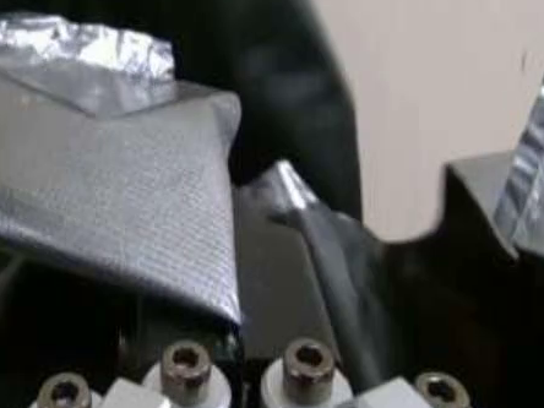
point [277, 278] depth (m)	0.13
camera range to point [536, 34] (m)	0.57
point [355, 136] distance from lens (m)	0.41
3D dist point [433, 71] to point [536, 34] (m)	0.12
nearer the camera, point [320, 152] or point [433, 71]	point [320, 152]
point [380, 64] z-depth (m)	0.49
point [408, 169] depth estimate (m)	0.52
